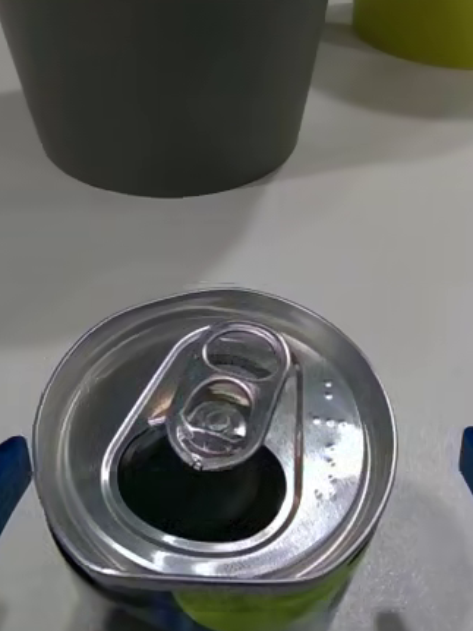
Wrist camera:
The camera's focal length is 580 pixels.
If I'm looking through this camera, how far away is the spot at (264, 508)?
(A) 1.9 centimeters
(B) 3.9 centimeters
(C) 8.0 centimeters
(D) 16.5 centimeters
(C)
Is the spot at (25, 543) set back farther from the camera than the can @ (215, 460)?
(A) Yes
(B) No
(A)
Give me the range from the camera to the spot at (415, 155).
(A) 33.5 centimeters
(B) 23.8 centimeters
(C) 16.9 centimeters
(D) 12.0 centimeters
(A)
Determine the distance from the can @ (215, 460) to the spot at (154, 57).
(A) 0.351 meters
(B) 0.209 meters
(B)
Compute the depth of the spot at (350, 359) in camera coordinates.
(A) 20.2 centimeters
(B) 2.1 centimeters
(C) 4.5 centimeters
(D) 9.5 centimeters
(D)
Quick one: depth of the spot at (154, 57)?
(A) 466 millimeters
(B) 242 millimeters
(B)
